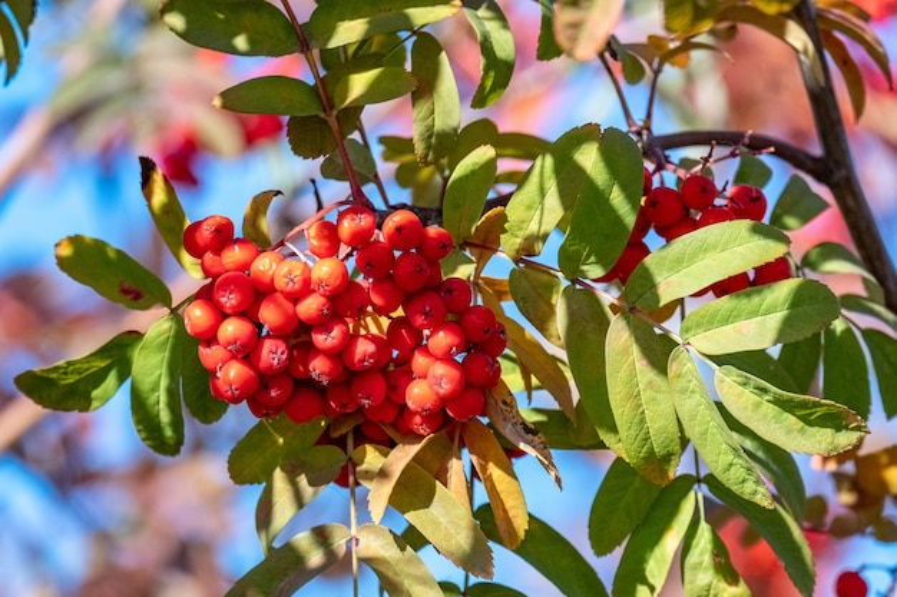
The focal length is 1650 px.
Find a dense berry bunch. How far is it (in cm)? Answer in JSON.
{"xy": [344, 324], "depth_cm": 42.4}
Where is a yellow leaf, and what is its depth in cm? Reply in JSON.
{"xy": [497, 481], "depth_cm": 43.6}
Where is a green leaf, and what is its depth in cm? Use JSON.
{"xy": [642, 398], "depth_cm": 42.0}
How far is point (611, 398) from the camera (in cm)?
41.8
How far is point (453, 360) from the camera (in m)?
0.422
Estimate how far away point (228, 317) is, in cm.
43.4
